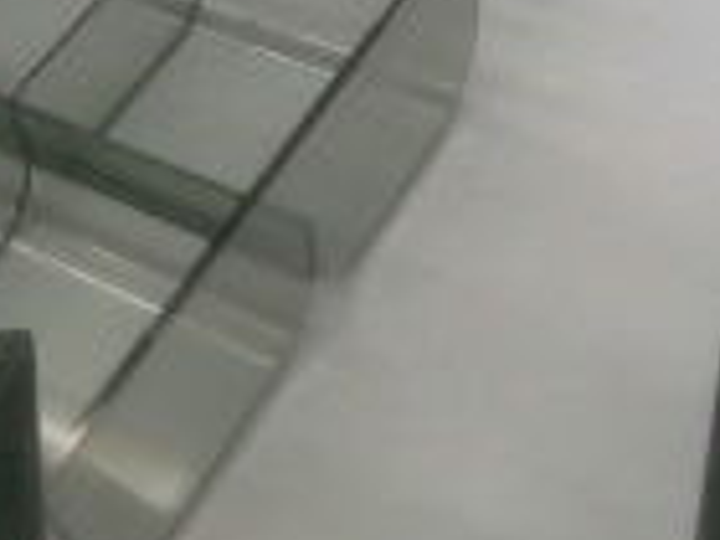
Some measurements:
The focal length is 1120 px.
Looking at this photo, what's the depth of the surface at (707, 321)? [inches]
about 7.5 in
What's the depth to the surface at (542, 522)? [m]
about 0.171 m
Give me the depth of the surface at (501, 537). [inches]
about 6.7 in
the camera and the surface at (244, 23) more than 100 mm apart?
yes
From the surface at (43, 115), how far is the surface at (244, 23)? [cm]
about 5.6 cm
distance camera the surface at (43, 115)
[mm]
about 191 mm
